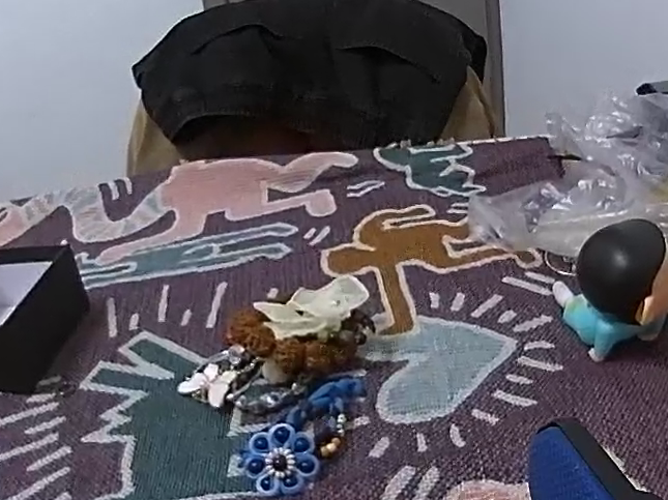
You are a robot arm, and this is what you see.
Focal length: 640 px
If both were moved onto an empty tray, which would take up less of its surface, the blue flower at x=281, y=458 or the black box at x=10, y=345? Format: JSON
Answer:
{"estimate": "the blue flower"}
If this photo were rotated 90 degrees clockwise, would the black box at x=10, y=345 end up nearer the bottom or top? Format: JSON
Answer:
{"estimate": "top"}
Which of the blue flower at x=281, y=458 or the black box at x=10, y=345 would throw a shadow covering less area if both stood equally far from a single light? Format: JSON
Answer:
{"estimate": "the blue flower"}
